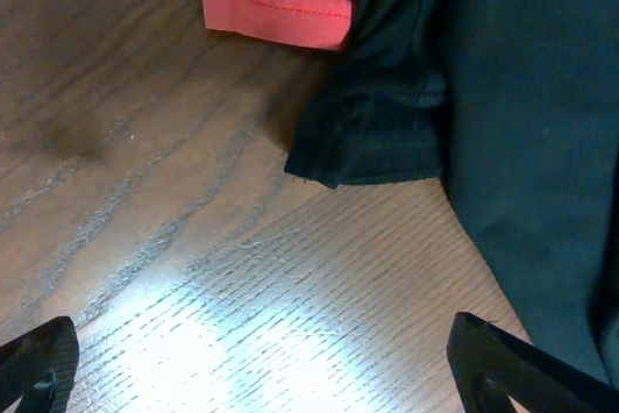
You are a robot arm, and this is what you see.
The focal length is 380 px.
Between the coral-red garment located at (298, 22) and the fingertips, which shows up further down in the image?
the fingertips
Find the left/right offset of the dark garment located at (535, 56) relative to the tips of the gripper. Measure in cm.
10.6 cm to the right
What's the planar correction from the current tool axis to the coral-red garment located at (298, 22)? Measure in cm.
1.4 cm to the right; 7.6 cm up
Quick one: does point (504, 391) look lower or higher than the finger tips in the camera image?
lower
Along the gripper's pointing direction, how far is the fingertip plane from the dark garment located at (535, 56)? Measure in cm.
8.4 cm
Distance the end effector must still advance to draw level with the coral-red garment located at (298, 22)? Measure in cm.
8.5 cm
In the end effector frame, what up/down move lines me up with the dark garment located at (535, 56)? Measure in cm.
6.4 cm up
